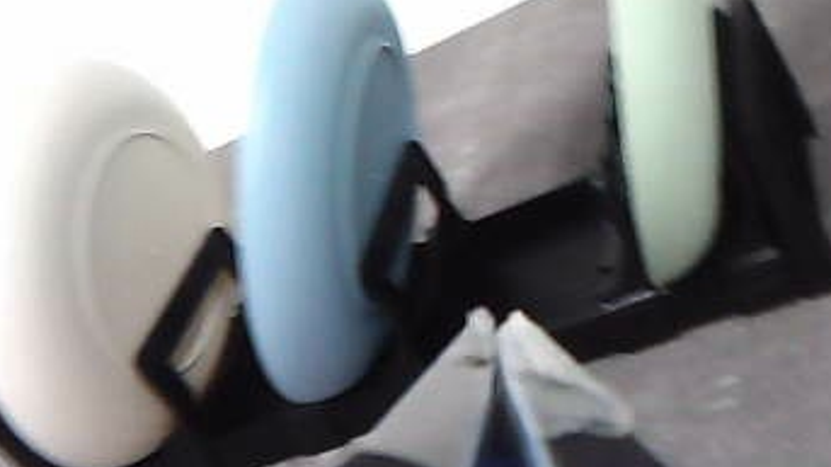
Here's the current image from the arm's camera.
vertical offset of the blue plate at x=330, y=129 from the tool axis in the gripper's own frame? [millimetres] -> Down by 75 millimeters
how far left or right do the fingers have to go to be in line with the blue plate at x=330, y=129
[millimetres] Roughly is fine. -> Left by 64 millimeters
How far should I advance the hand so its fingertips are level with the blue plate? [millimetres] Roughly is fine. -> Approximately 276 millimeters
